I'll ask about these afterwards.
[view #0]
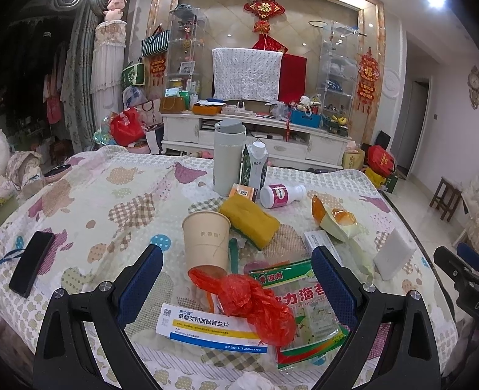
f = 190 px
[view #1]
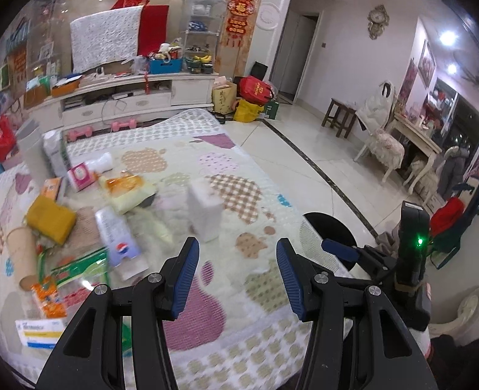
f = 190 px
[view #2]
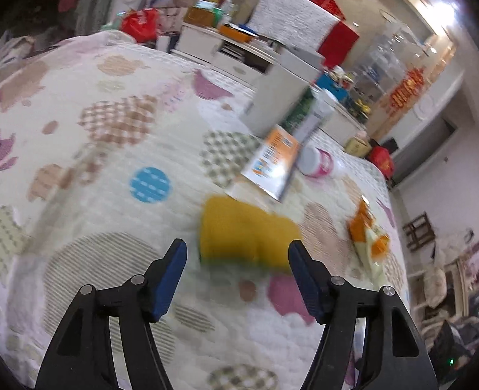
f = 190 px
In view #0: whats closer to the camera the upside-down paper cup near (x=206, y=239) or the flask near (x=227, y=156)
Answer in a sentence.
It's the upside-down paper cup.
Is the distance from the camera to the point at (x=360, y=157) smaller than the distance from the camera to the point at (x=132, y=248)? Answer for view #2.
No
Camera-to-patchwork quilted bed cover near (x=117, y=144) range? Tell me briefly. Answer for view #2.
Around 17.1 cm.
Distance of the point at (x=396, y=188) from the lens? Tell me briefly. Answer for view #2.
Roughly 266.8 cm from the viewpoint.
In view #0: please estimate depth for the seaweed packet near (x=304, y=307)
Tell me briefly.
18.5 cm or so.
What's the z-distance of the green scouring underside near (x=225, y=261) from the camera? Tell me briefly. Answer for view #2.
Depth: 16.5 cm.
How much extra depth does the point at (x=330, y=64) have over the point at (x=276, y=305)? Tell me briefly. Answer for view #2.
120.2 cm, approximately.
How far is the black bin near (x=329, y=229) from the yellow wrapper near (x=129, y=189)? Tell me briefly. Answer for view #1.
roughly 51.8 cm
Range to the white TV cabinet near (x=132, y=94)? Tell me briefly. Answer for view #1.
Roughly 134.6 cm.
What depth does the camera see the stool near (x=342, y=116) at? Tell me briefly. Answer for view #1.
236.9 cm or so.
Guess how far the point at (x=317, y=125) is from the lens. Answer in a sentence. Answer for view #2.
Its depth is about 28.0 cm.
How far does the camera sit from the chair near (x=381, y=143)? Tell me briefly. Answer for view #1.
Somewhere near 153.1 cm.
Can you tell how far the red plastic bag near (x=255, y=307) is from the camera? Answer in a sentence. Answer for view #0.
I'd estimate 17.3 cm.
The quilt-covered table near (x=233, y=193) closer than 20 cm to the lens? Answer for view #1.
No
